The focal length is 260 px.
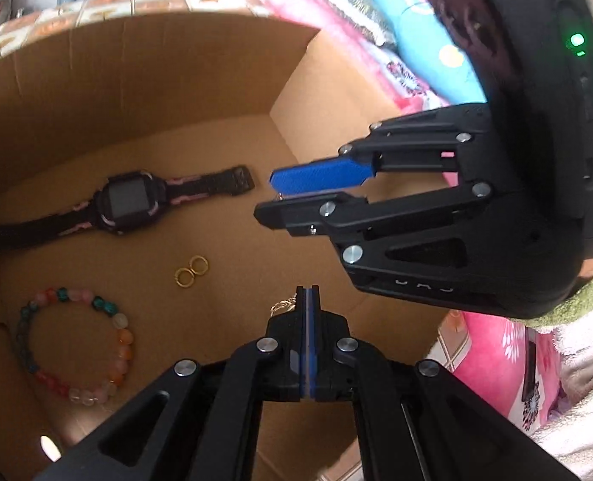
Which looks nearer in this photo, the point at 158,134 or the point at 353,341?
the point at 353,341

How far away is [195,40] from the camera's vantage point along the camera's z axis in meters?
0.126

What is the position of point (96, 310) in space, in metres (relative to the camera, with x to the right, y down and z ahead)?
(-0.129, 0.046, 0.127)

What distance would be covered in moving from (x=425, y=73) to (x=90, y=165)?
25.79 inches

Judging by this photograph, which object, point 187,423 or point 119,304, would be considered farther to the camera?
point 119,304

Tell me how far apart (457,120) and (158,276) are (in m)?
0.204

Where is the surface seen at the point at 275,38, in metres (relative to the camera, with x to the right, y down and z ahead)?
(-0.018, -0.155, 0.157)

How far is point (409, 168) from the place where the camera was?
124 mm

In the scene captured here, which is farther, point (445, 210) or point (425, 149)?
point (425, 149)

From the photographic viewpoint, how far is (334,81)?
17.9cm

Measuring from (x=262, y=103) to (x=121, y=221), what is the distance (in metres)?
0.171

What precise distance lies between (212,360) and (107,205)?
0.410 ft

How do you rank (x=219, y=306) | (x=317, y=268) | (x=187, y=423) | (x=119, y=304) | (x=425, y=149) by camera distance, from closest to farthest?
1. (x=187, y=423)
2. (x=425, y=149)
3. (x=119, y=304)
4. (x=219, y=306)
5. (x=317, y=268)

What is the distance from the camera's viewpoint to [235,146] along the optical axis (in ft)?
0.724

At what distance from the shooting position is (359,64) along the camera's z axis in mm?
160

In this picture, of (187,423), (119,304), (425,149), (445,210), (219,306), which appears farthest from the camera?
(219,306)

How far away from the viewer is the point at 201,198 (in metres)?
0.190

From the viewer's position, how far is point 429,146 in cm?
11.1

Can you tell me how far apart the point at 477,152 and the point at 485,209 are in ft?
0.109

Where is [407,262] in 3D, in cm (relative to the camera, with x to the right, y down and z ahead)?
(3.5, 0.7, 7.6)

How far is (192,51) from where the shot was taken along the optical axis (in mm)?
134

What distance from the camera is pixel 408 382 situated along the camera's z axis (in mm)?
68

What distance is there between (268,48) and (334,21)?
1.058ft
